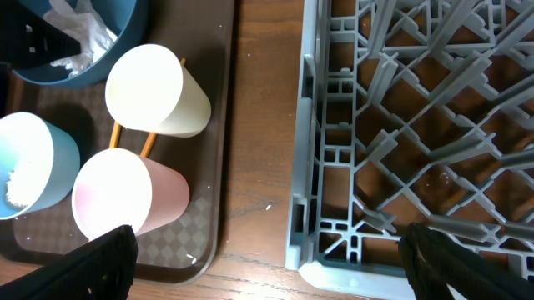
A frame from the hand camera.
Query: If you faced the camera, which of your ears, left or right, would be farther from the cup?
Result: left
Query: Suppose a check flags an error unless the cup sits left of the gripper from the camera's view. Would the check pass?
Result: yes
